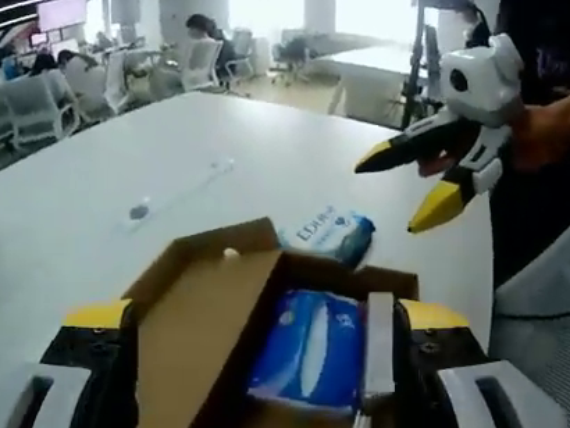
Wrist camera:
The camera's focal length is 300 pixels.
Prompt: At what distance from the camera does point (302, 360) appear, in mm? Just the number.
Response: 248

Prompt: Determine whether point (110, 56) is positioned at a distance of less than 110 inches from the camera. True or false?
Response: true

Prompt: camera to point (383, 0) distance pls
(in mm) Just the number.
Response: 3560

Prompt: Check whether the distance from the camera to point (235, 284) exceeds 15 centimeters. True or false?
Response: true

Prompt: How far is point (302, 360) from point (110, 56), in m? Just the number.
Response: 2.690

